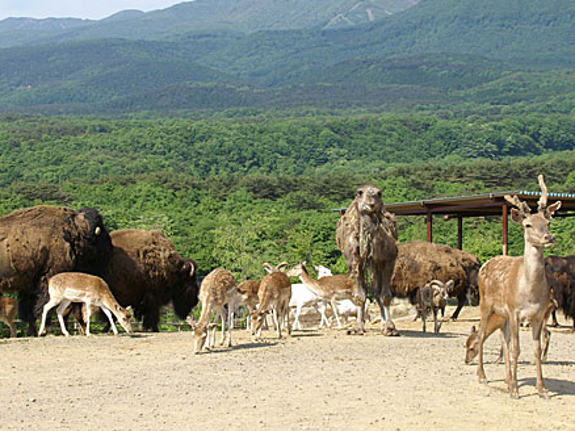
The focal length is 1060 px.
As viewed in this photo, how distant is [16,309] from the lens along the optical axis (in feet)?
60.2

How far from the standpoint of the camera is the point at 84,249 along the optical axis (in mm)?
16781

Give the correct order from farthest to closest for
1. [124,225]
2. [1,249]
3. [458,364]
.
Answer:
[124,225], [1,249], [458,364]

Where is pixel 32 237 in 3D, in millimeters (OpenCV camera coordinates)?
(-3927, 333, 16388)

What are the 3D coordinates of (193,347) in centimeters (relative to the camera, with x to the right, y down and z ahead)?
(-125, 176, 1423)

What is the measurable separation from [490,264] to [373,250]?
4.84 meters

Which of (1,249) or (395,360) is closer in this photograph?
(395,360)

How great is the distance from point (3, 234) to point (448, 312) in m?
10.9

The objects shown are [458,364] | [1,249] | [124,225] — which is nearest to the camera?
[458,364]

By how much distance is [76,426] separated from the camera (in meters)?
9.30

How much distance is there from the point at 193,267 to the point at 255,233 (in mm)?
33322

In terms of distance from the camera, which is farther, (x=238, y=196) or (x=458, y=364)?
(x=238, y=196)

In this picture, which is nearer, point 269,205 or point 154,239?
point 154,239

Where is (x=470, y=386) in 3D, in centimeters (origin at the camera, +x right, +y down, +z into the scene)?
(187, 175, 1089)

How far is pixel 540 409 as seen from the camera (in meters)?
9.85

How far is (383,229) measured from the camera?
639 inches

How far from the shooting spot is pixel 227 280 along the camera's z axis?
14.3 m

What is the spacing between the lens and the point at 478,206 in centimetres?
2689

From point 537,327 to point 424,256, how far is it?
9485 millimetres

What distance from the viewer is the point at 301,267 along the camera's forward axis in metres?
17.0

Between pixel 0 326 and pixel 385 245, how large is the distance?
27.0 feet

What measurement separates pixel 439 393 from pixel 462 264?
996 cm

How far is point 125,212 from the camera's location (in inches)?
2519
